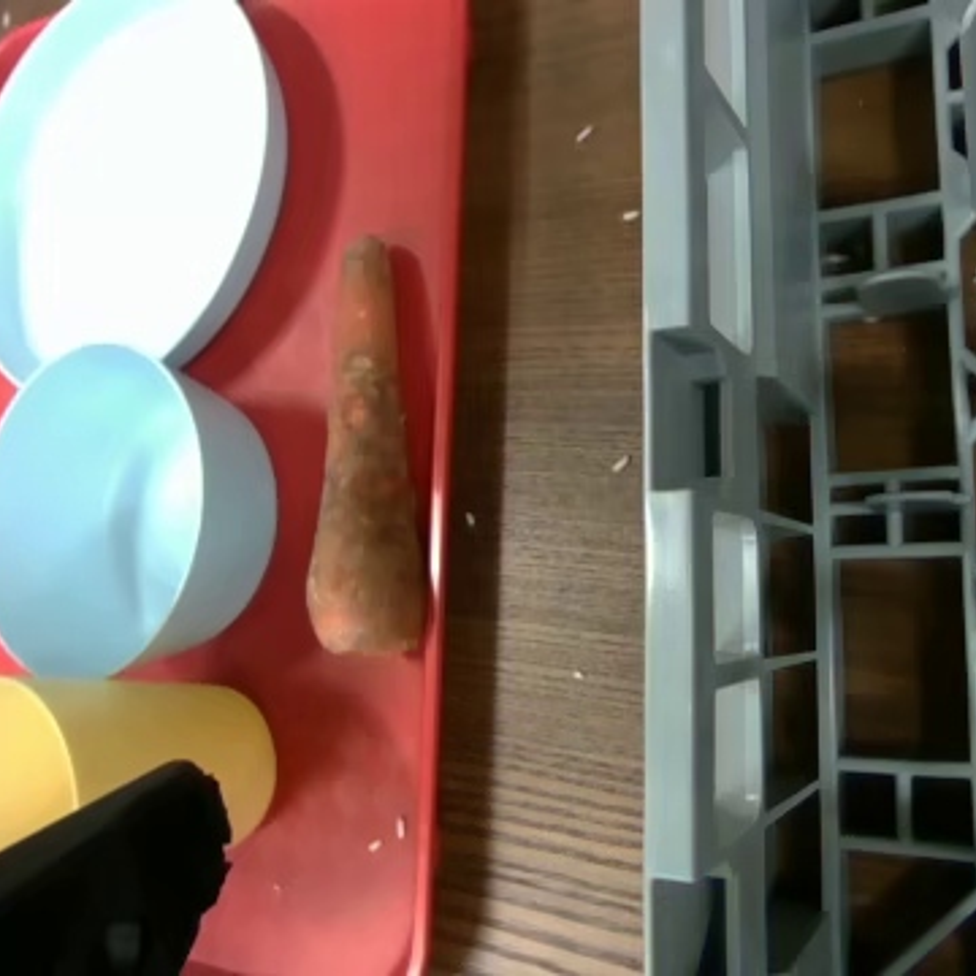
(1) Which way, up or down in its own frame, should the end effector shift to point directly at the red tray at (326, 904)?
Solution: Down
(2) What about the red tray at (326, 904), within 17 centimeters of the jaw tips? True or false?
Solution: False
